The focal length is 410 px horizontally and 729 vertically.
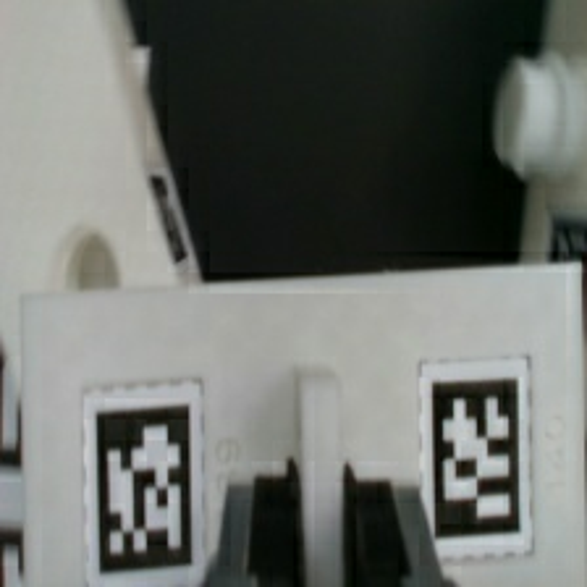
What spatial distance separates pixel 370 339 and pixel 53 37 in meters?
0.115

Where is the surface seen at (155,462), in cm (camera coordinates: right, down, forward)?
(-3.8, 2.6, 11.0)

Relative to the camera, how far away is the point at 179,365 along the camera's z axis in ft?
0.361

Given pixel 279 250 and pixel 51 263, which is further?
pixel 279 250

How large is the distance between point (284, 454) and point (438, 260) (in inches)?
3.74

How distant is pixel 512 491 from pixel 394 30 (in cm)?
10.7

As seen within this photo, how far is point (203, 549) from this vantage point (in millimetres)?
111

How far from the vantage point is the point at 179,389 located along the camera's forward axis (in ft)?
0.361

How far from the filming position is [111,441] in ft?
0.358

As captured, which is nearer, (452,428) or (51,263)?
(452,428)

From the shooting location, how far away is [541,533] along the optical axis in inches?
4.50

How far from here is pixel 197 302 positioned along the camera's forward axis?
0.362 ft

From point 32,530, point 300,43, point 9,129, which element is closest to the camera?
point 32,530

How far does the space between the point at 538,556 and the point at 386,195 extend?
0.298ft

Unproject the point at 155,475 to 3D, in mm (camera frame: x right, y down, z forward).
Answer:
(-38, 28, 110)

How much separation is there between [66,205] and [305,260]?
3.44 inches

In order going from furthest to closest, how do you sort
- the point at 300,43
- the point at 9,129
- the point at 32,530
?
1. the point at 300,43
2. the point at 9,129
3. the point at 32,530

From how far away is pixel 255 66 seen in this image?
16.6 cm

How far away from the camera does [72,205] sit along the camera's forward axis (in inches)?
5.43

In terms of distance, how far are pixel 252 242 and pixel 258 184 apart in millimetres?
13

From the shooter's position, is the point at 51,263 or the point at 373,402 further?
the point at 51,263

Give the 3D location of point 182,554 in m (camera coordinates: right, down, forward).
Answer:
(-0.031, 0.040, 0.110)

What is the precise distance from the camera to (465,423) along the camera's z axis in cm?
11.4
